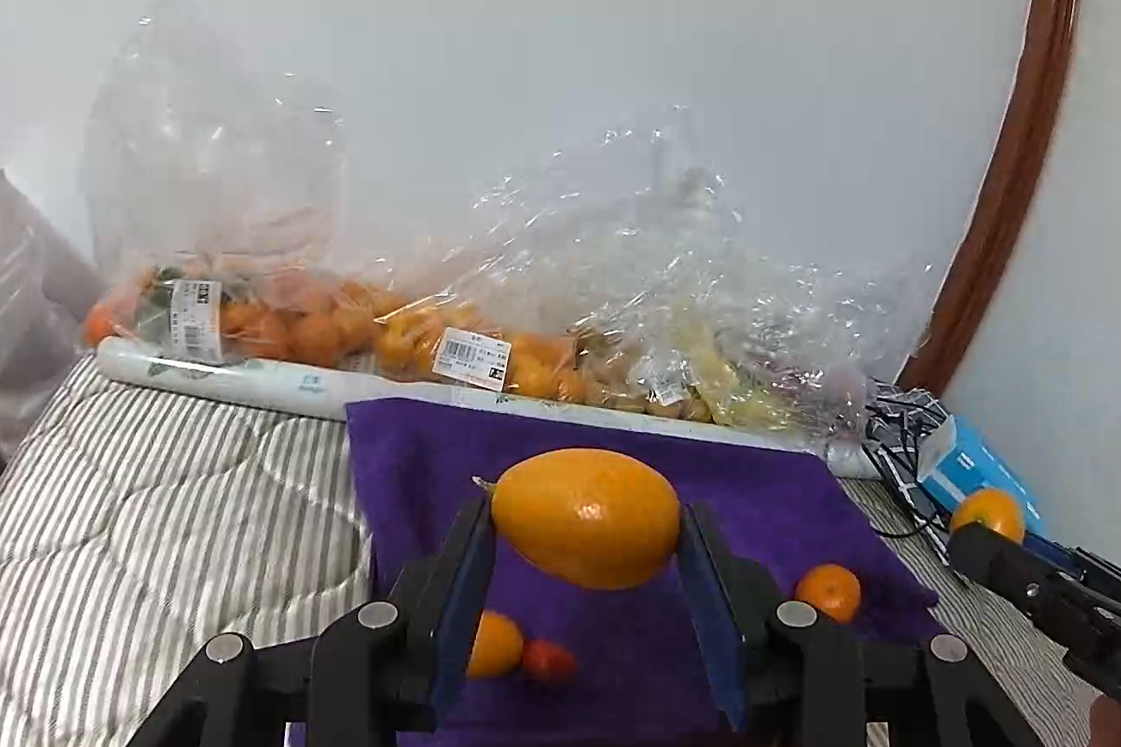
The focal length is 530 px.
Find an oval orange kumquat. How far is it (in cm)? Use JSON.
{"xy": [586, 515], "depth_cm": 10.6}
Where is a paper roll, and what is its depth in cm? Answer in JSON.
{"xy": [250, 376], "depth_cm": 29.1}
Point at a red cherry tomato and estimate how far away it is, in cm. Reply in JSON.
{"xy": [548, 662], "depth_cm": 20.4}
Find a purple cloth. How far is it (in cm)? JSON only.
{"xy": [745, 487], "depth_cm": 38.1}
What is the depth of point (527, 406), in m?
0.347
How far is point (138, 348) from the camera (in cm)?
26.0
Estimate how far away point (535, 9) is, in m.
0.349
